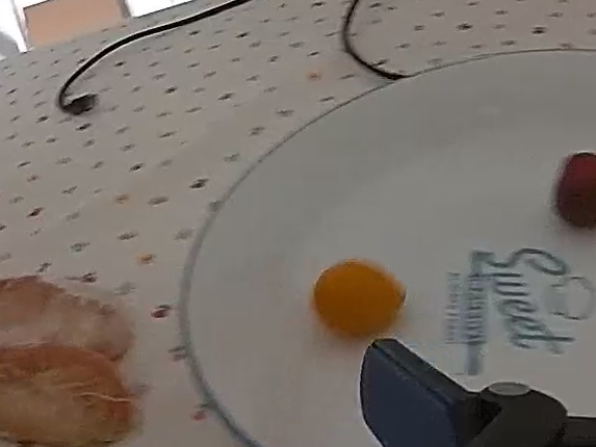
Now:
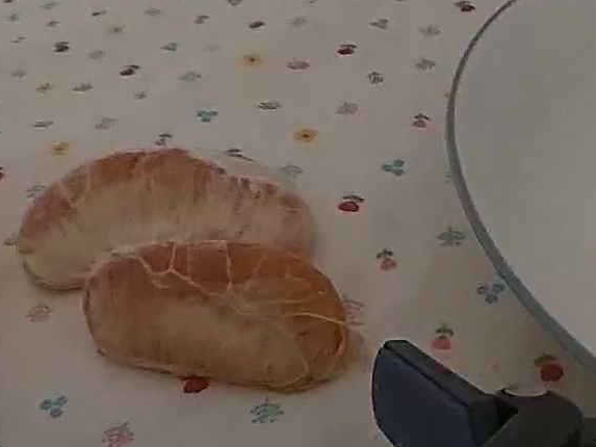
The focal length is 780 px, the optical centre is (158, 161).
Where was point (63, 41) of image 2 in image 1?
out of view
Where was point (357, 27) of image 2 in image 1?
[212, 162]
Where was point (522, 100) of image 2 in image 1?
[281, 219]
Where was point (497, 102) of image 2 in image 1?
[252, 224]
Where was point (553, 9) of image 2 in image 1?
[330, 137]
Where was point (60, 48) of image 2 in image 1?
out of view
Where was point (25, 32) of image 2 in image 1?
out of view
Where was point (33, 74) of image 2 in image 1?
out of view
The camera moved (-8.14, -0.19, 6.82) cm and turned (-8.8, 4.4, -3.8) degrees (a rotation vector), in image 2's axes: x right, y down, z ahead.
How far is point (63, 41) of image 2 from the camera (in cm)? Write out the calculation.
Same point in image 1: out of view, so can't triangulate
Depth ≈ 35.7 cm
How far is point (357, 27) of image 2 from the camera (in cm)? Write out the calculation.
Same point in image 1: (212, 162)
Lens distortion: too large to triangulate
Depth ≈ 30.5 cm
